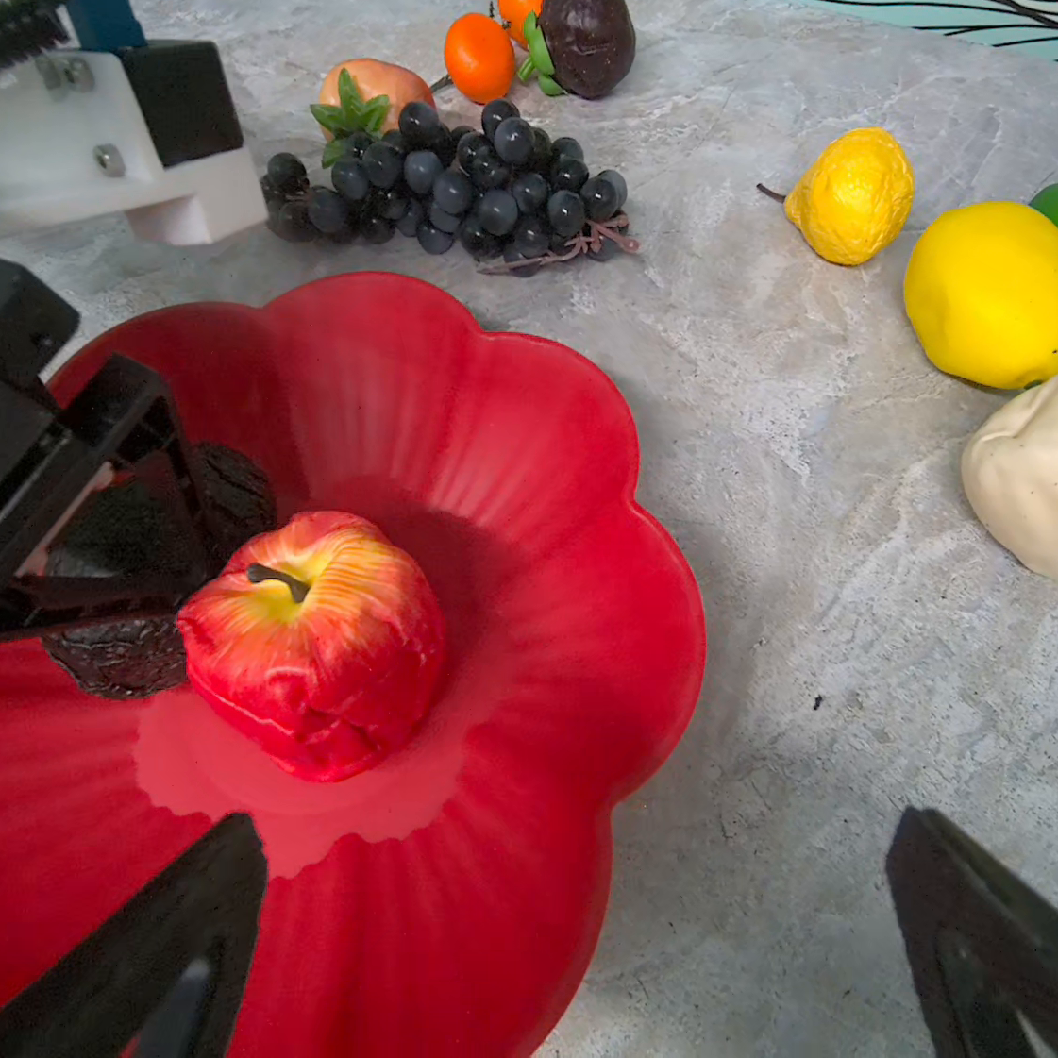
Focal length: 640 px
If the lemon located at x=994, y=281 were shoved straight toward the red apple, which way would it slide in the camera's view, right or left?
left

Counting sideways only, which of the lemon or the red apple sits farther from the left side of the frame?
the lemon

Dragging both straight at the camera, does the red apple reach it after the lemon?
no

With a depth crop keeping only points farther than some threshold, which of the red apple or the lemon could be kept while the other is removed?
the lemon

